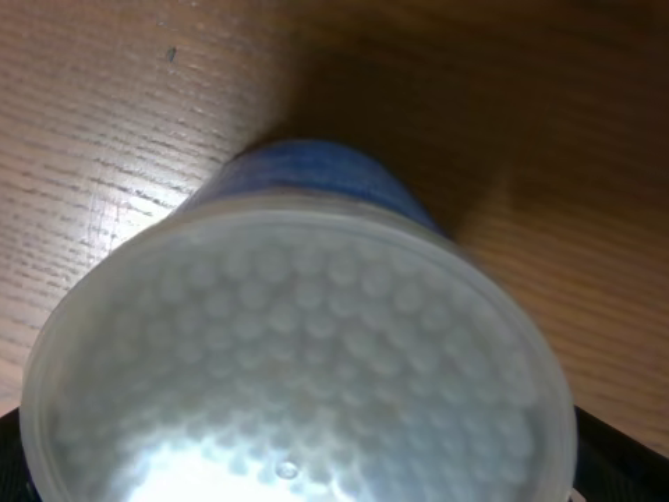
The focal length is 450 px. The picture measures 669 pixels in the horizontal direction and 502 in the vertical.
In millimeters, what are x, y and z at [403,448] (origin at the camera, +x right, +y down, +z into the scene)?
(10, 28, 65)

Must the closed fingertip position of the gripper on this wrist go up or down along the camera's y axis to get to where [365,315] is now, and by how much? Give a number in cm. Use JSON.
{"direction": "up", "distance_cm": 2.6}

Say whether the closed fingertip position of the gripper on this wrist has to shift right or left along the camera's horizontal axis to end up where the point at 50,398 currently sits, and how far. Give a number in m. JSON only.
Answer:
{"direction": "left", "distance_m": 0.030}

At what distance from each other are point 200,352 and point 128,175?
0.296 feet

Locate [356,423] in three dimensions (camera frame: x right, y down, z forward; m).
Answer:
(0.003, 0.024, 0.064)

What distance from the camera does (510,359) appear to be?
64 millimetres

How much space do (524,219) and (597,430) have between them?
0.254 feet

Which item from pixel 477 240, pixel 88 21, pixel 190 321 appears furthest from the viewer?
pixel 477 240

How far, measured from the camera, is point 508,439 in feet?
0.22

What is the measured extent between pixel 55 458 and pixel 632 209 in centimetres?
15.4

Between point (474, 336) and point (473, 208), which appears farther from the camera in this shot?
point (473, 208)

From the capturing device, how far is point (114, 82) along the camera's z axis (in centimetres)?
12.1

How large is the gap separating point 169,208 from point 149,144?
0.065ft

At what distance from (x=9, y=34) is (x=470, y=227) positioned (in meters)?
0.14

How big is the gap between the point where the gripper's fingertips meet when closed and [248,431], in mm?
32

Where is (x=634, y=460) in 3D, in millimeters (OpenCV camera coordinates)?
(40, 28, 65)

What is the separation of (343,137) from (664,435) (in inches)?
6.02

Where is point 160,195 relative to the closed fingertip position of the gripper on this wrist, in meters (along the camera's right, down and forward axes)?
(-0.042, -0.051, 0.039)

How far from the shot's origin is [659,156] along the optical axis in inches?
5.29

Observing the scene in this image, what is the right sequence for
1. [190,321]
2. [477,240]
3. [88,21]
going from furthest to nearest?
[477,240]
[88,21]
[190,321]

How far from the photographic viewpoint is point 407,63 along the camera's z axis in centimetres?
12.3

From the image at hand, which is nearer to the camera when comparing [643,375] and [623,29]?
[623,29]

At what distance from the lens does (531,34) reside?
4.79 inches

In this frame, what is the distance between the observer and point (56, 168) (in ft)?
0.42

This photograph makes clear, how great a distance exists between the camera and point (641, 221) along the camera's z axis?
141 mm

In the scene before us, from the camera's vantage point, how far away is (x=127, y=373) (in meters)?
0.06

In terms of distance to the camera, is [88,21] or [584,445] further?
[88,21]
